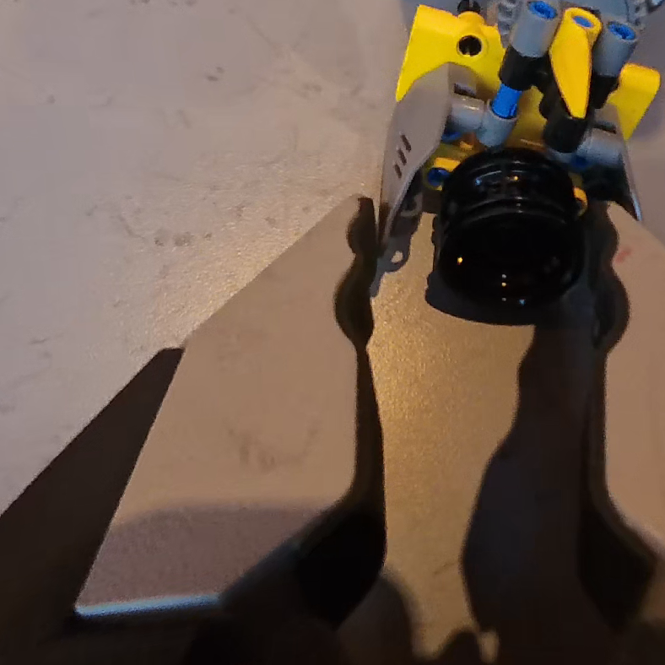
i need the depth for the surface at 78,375 It's about 15.1 cm away.
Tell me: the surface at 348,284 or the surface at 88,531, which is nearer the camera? The surface at 88,531.
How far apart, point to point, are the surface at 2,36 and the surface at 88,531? About 13.0 cm, straight-line.
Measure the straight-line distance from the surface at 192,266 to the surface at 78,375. 3.0 cm
